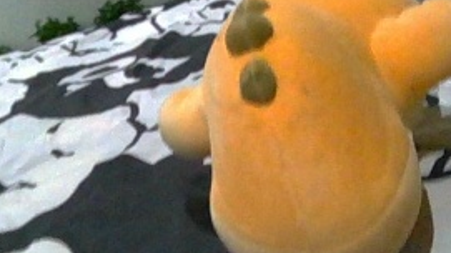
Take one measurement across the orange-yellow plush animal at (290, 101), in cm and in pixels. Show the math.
Physical size ≈ 10.6 cm
Edges: (206, 60), (417, 163)
Size in the image = sqrt((417 - 206)^2 + (163 - 60)^2) = 235 px
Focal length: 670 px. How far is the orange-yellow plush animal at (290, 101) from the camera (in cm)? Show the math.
Depth = focal length * physical size / size in the image = 670 * 10.6 / 235 = 30.2 cm
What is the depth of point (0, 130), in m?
0.774
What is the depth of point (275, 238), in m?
0.281
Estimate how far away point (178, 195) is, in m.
0.456
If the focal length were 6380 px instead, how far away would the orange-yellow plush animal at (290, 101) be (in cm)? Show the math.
Depth = focal length * physical size / size in the image = 6380 * 10.6 / 235 = 287.8 cm
